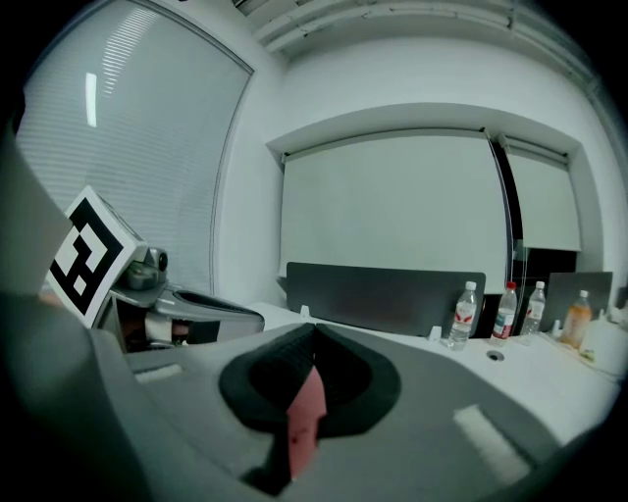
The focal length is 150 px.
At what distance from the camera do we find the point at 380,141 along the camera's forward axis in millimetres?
670

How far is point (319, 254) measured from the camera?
0.830 meters

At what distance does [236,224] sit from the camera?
2.390ft

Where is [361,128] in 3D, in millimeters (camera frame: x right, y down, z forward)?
(266, -690, 684)

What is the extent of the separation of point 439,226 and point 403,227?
0.546ft

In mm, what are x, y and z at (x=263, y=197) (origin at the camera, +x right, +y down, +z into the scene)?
(-323, -333, 880)

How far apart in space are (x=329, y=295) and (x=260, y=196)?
0.704 meters

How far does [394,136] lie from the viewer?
631 millimetres

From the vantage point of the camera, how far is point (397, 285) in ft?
1.554

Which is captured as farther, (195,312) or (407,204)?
(407,204)

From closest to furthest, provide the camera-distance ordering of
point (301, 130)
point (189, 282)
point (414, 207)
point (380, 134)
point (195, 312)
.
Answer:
point (195, 312) → point (189, 282) → point (414, 207) → point (380, 134) → point (301, 130)

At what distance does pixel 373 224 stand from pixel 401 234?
145 millimetres

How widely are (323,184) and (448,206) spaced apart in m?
0.664

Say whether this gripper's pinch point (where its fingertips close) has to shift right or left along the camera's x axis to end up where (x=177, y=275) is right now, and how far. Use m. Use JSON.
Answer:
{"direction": "left", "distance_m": 0.562}

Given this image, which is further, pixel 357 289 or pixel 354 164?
pixel 354 164

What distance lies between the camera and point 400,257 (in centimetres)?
63.6

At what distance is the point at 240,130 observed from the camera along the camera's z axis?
0.673 metres

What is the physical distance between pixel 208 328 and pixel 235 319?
0.026 meters

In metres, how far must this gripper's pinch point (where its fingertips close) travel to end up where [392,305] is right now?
0.495

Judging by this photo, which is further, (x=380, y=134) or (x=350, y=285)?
(x=380, y=134)

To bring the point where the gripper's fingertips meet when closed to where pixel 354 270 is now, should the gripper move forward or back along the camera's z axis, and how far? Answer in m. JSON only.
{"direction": "forward", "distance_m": 0.443}

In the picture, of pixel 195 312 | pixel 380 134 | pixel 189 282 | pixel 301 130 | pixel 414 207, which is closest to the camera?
pixel 195 312

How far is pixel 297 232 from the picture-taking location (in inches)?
35.38

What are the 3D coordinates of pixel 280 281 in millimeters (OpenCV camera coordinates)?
(-248, 228, 1041)

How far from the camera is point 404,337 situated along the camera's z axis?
454 mm

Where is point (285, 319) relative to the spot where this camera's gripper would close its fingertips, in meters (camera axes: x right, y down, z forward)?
(-0.127, 0.260, 0.525)

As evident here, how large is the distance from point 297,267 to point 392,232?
47.6 centimetres
